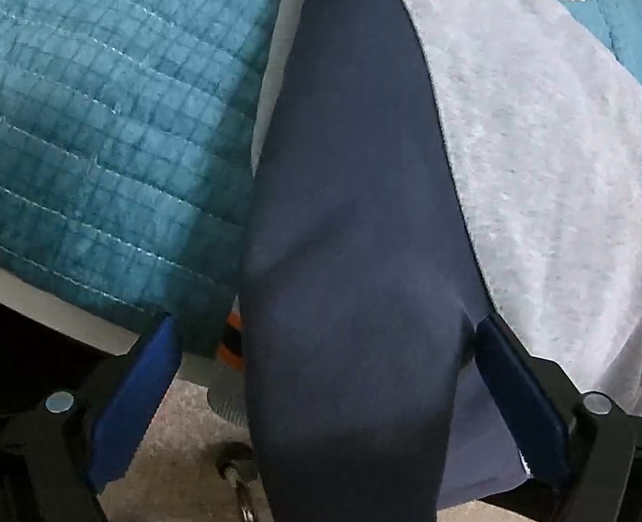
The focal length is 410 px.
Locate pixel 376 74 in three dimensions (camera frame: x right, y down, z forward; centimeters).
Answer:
(1.6, -5.3, 10.9)

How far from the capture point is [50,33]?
97 mm

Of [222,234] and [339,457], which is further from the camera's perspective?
[222,234]

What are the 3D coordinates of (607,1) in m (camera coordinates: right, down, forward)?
(0.313, -0.268, 0.299)

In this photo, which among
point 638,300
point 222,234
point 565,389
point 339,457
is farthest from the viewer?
point 638,300

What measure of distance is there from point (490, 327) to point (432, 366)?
1.9 cm

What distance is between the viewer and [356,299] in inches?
4.06

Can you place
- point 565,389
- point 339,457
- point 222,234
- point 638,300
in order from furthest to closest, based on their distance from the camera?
point 638,300, point 222,234, point 339,457, point 565,389

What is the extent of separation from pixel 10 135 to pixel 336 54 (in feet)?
0.337

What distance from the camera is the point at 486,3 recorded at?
0.127 meters

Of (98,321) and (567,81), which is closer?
(98,321)

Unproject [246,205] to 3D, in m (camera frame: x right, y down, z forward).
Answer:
(-0.023, -0.017, 0.128)

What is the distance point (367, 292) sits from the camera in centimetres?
10.4

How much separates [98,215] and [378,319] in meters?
0.085

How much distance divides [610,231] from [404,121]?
11.4 cm

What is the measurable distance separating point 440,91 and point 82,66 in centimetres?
11.4

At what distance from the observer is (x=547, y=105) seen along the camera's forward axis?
0.447 feet

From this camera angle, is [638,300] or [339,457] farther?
[638,300]

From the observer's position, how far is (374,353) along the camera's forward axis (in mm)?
102

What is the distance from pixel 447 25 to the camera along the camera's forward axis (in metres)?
0.117

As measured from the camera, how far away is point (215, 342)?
0.127 meters

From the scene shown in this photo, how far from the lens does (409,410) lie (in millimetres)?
101

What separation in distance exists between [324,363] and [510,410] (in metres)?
0.048
